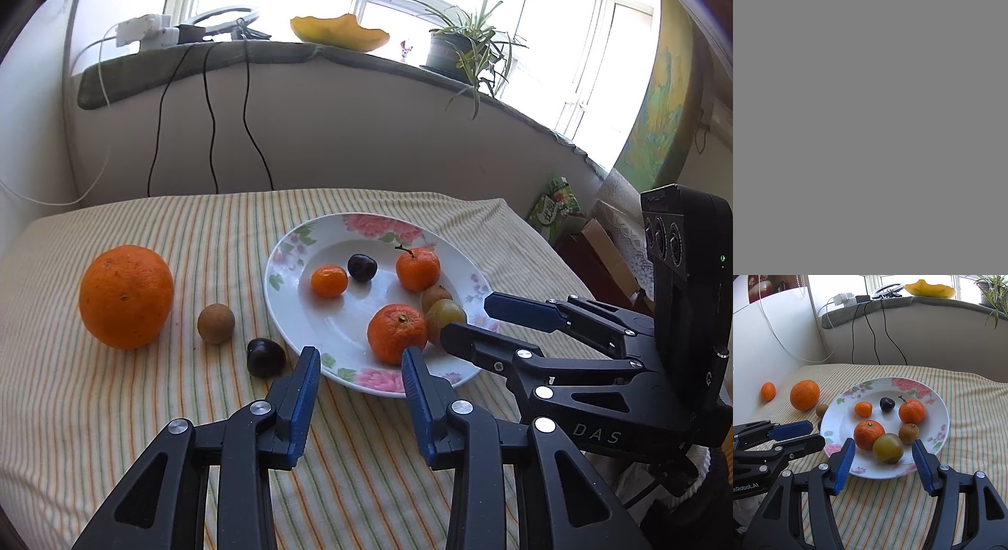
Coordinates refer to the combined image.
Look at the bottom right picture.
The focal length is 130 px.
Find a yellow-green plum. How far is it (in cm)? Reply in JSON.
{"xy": [888, 448], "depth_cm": 12.8}
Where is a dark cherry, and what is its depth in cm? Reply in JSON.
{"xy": [886, 404], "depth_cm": 19.9}
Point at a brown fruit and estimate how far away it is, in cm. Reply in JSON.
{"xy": [908, 434], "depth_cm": 15.1}
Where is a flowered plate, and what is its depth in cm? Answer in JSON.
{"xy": [941, 408], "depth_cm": 16.3}
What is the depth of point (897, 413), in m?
0.20
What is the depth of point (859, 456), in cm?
14.6
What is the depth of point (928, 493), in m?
0.12
